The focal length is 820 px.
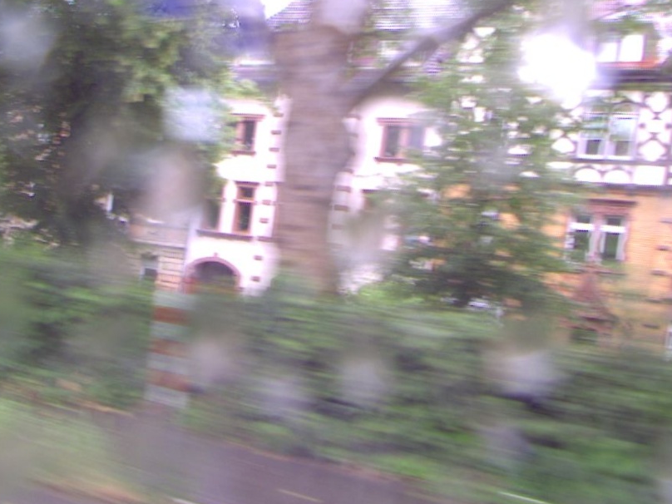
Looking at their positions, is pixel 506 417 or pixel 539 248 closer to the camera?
pixel 506 417

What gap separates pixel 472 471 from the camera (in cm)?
618

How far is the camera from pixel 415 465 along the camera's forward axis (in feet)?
20.9

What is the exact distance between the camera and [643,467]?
18.5 feet

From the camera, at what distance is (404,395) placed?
6951 mm

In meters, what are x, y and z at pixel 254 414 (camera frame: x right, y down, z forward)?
(-0.73, 1.38, 7.11)

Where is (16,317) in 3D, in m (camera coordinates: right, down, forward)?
(-3.54, 0.69, 8.87)

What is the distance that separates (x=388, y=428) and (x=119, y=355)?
330 cm

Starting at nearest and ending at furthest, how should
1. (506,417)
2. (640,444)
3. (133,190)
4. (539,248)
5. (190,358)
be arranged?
1. (640,444)
2. (506,417)
3. (190,358)
4. (539,248)
5. (133,190)

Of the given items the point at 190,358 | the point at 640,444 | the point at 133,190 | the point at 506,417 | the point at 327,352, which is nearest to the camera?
the point at 640,444

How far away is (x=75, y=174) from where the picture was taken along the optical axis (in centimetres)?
2173

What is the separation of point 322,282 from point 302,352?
2.72 ft

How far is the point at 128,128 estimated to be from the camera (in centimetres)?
2077

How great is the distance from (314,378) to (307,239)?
4.15 feet

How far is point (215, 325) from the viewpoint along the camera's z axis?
7.99 m

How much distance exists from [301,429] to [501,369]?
1.66 m

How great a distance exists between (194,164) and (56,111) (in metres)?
4.67

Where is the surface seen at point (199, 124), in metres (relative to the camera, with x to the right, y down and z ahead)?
(-3.68, -3.26, 22.01)

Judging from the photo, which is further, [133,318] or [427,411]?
[133,318]

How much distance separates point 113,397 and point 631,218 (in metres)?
25.6

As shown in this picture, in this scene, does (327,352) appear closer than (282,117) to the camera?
Yes

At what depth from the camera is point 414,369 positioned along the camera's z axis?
7347 mm

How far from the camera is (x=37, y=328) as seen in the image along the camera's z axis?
8878mm
